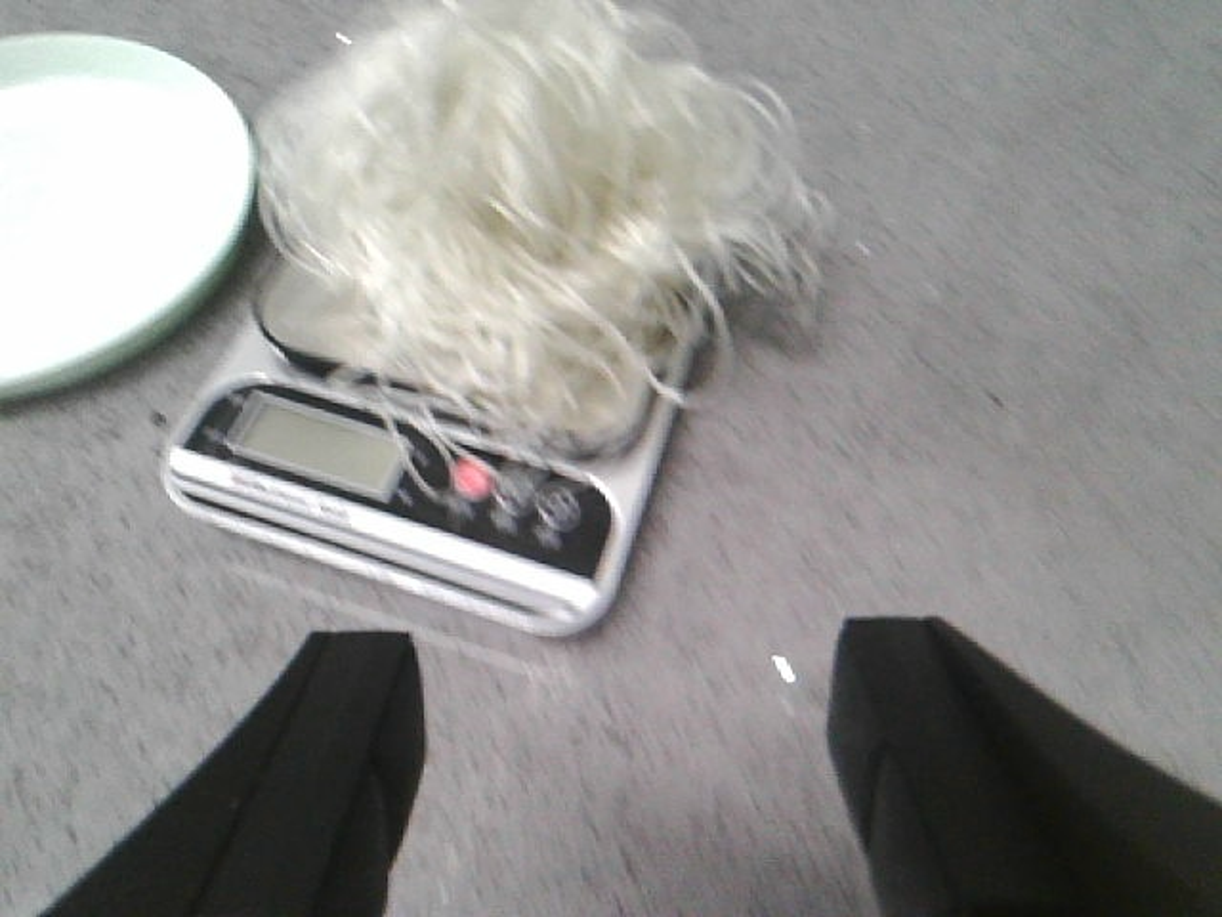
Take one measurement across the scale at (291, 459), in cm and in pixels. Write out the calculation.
Actual span ≈ 15.3 cm
Edges: (210, 380), (637, 530)
Span in the image = sqrt((637 - 210)^2 + (530 - 380)^2) = 453 px
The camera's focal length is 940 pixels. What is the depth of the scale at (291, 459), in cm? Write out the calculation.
Depth = focal length * actual span / span in the image = 940 * 15.3 / 453 = 31.7 cm
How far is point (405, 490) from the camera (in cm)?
30.1
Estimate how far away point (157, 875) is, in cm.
7.9
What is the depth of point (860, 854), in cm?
26.8
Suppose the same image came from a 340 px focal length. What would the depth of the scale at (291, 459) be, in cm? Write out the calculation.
Depth = focal length * actual span / span in the image = 340 * 15.3 / 453 = 11.5 cm
